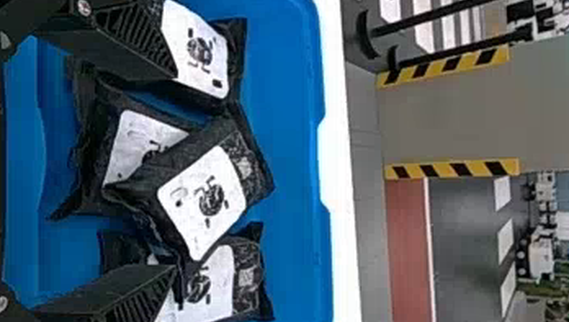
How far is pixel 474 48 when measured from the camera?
92.18 inches

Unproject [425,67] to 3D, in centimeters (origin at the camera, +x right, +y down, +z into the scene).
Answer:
(89.3, -58.9, 220.1)

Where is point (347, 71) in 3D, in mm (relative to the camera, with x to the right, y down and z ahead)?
(378, -536, 2112)

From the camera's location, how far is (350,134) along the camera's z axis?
6.817 feet

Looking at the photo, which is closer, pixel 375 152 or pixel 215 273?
pixel 215 273

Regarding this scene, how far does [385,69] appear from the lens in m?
2.562

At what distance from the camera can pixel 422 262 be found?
2.961 meters

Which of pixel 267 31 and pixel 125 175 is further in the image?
pixel 267 31

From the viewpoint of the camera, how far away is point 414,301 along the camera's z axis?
2731 millimetres

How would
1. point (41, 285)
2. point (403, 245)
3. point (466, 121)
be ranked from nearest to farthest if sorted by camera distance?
point (41, 285) → point (466, 121) → point (403, 245)

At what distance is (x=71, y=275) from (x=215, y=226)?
93 millimetres

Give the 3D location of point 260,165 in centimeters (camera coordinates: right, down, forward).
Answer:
(-2.0, 0.4, 30.3)

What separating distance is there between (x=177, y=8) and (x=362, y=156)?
6.507ft

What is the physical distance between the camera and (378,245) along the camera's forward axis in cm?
224.1

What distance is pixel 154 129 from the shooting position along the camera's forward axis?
0.244 metres

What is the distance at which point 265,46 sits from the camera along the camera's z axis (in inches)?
13.89

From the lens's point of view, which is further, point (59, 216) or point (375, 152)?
point (375, 152)

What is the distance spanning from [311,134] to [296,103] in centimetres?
3.3

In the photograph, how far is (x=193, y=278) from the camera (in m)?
0.255

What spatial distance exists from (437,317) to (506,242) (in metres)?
4.501

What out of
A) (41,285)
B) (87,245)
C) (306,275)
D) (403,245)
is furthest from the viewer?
(403,245)

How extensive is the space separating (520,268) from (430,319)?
6.279 meters

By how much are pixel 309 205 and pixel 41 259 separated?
0.665 feet
